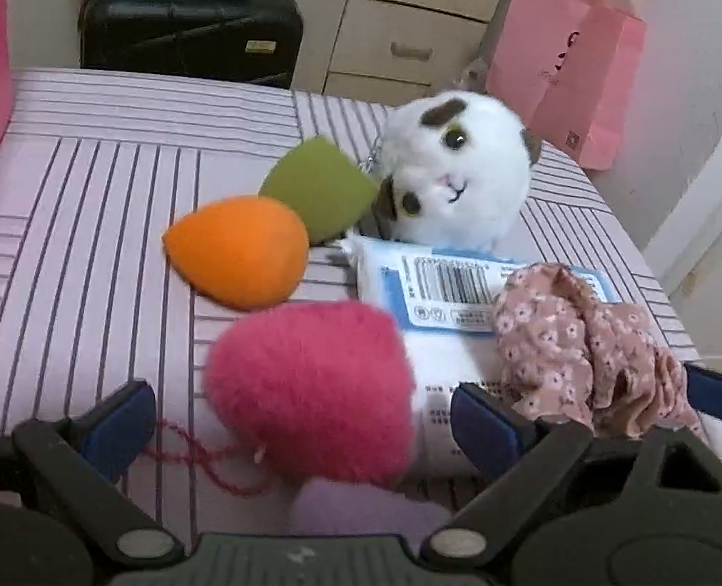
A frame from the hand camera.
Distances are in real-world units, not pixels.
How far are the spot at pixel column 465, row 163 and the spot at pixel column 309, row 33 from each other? Approx. 37.1in
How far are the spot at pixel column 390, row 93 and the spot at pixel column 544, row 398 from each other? Approx. 44.7in
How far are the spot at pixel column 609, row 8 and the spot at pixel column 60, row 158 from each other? Approx. 32.1in
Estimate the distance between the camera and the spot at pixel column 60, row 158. Approx. 8.6in
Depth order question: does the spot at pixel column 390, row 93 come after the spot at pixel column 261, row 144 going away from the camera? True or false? True
